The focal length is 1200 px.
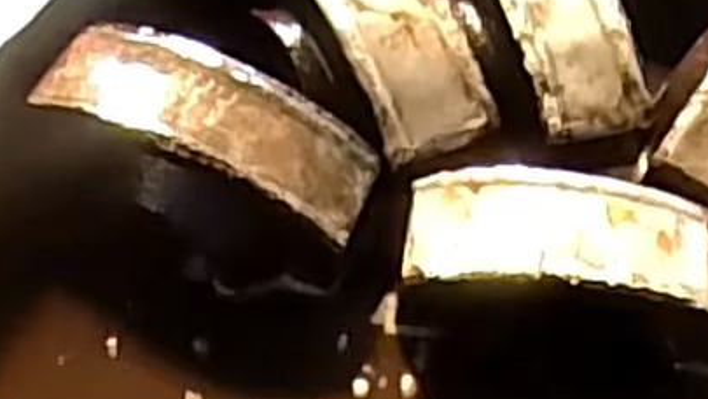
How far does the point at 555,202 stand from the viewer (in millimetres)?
568

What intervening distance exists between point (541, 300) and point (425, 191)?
3.11 inches

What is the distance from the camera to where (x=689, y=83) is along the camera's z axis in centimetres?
64.0

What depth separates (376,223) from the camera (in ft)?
1.988

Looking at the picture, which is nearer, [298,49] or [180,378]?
[180,378]

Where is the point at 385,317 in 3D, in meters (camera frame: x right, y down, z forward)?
(0.016, 0.058, 0.595)

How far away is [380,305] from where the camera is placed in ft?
1.960

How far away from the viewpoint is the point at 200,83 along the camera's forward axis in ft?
1.886

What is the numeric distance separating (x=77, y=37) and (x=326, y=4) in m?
0.125

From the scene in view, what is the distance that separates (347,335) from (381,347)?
0.060 ft

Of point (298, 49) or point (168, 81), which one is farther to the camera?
point (298, 49)

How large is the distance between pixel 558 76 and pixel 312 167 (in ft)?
0.458

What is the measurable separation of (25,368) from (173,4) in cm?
19.9

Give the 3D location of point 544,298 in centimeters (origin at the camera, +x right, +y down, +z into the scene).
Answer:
(9.4, 4.9, 59.2)

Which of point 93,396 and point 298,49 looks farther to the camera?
point 298,49

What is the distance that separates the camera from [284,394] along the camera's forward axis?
57.5 centimetres

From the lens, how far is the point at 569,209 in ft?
1.849

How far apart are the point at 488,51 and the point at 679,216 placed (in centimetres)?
13.6

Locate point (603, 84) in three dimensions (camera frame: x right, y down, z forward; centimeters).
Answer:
(13.0, -5.9, 61.9)

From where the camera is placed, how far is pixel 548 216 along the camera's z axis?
56.3 cm

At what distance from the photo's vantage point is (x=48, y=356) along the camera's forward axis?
22.47 inches
